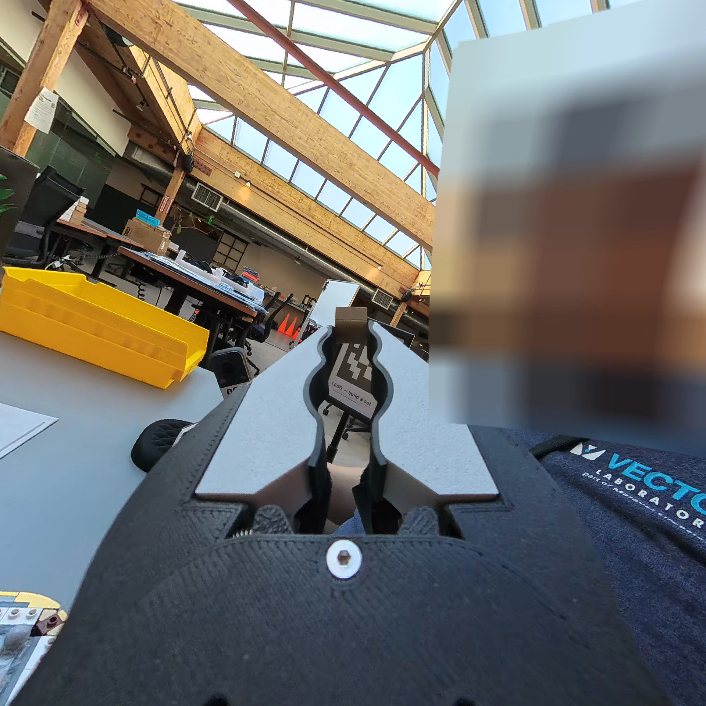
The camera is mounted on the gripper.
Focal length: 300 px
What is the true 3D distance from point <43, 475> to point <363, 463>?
They're about 2.559 metres apart.
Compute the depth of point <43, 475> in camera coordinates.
About 0.283 metres from the camera.
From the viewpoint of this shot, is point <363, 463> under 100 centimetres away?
no
